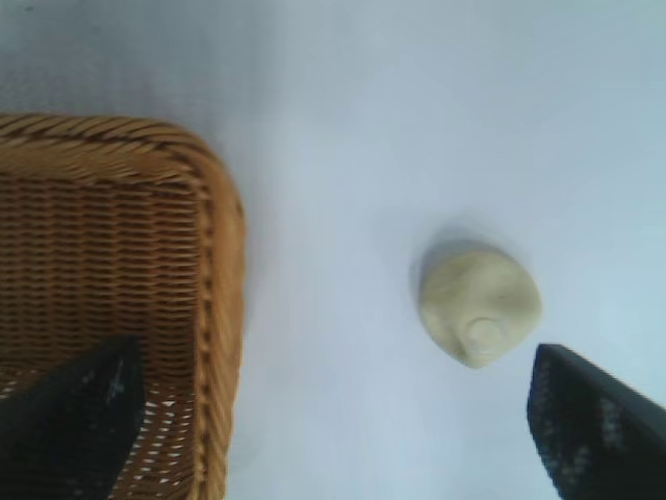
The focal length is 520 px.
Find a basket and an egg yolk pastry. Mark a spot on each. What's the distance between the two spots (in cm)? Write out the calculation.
Basket: pixel (214, 259), depth ≈ 21.8 cm
Egg yolk pastry: pixel (480, 302), depth ≈ 25.7 cm
Difference across the image ≈ 12.2 cm
Depth difference = 25.7 - 21.8 = 3.9 cm
Distance = √(difference across the image² + depth difference²) = √(12.2² + 3.9²) = 12.8 cm
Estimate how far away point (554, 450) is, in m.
0.109
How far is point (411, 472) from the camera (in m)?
0.330
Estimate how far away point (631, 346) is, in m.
0.298
